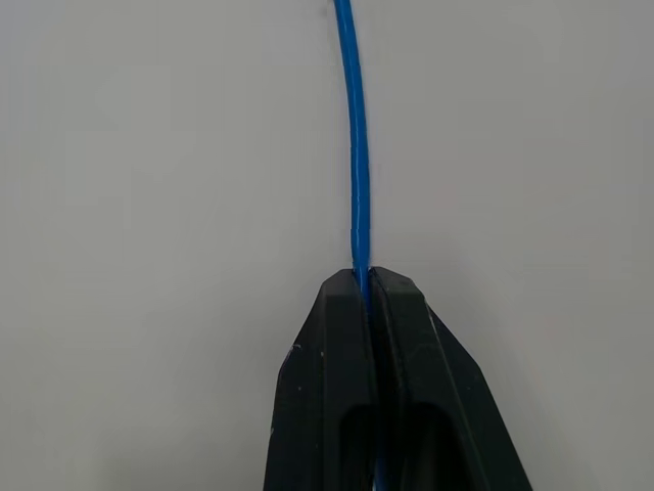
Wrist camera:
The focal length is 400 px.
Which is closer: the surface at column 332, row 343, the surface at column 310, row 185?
surface at column 332, row 343
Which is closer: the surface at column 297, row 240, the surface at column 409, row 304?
surface at column 409, row 304
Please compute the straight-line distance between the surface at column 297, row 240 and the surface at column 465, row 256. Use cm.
4.2
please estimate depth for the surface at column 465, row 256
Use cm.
10.2
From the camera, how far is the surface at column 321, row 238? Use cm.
10.2
